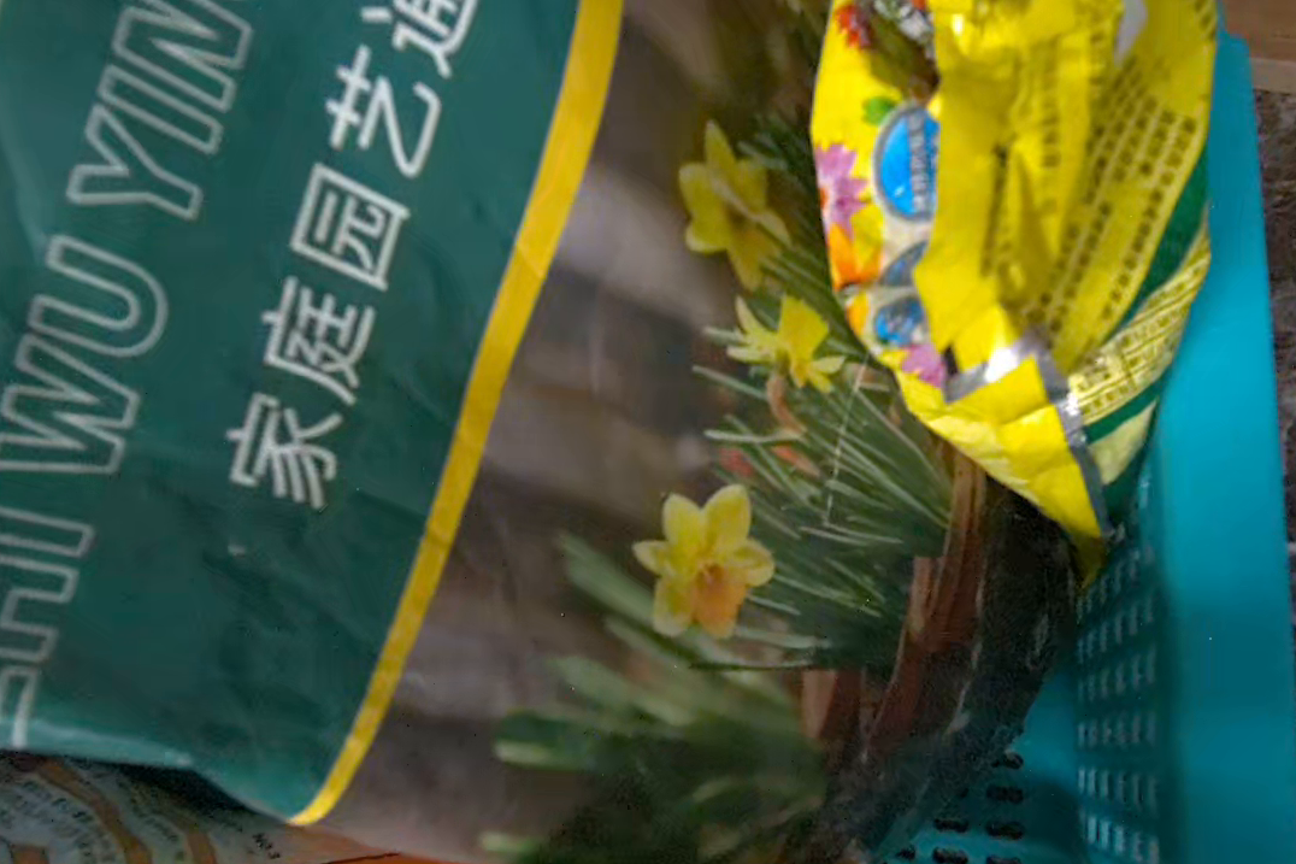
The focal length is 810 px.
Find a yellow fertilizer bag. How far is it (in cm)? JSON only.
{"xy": [1021, 40], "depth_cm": 9.3}
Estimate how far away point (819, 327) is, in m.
0.133
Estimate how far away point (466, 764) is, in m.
0.100
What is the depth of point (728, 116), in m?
0.122
